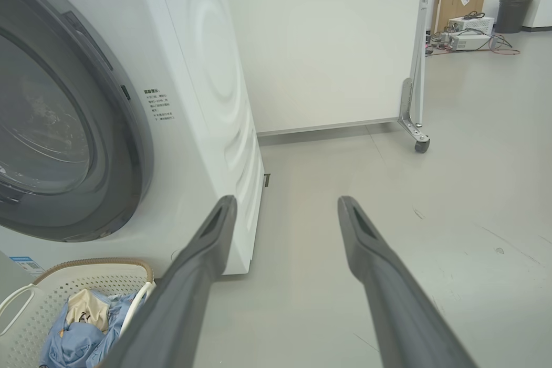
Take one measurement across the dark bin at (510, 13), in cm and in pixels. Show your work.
Real size: about 21.4 cm
Edges: (498, 12), (525, 16)
Size in pixels = sqrt((525 - 498)^2 + (16 - 12)^2) = 27 px
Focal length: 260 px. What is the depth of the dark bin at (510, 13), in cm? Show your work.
Depth = focal length * real size / size in pixels = 260 * 21.4 / 27 = 206.1 cm
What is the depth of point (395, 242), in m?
0.605
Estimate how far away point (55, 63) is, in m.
0.307
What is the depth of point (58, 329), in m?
0.478
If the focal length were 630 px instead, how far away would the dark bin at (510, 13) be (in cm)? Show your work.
Depth = focal length * real size / size in pixels = 630 * 21.4 / 27 = 499.3 cm
